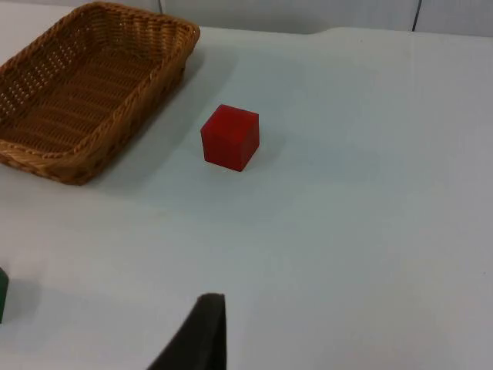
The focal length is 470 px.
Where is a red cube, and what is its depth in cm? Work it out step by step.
Location: (230, 136)
Edge pixels: (222, 165), (237, 108)
Size in pixels = √((237 − 222)² + (165 − 108)²) = 59 px
Physical size ≈ 6.7 cm
Depth = focal length × physical size ÷ size in pixels = 470 × 6.7 ÷ 59 = 53.4 cm
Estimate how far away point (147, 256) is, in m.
0.466
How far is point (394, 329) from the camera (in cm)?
40.5
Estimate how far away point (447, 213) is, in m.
0.484
